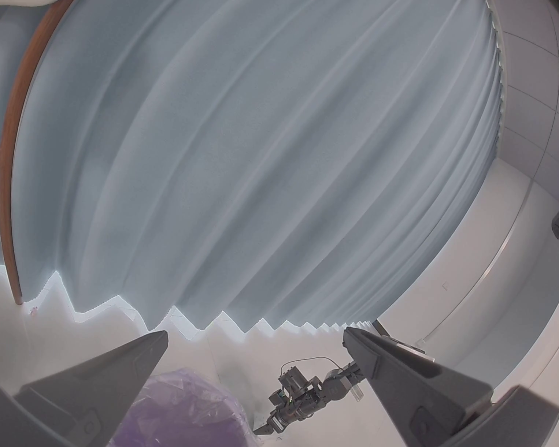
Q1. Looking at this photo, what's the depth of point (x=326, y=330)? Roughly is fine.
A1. Estimated at 1.18m.

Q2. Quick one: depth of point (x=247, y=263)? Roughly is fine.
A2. Close to 0.48m.

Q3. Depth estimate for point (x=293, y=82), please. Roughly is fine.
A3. I'd estimate 0.30m.

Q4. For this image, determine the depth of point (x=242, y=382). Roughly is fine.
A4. I'd say 0.50m.

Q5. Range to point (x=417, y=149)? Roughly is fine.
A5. That's 0.63m.

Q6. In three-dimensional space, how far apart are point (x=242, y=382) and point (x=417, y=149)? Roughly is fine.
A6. Around 1.04m.

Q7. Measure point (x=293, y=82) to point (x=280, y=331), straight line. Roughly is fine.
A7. Just about 0.98m.

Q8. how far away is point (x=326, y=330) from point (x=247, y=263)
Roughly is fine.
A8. It's about 1.03m.

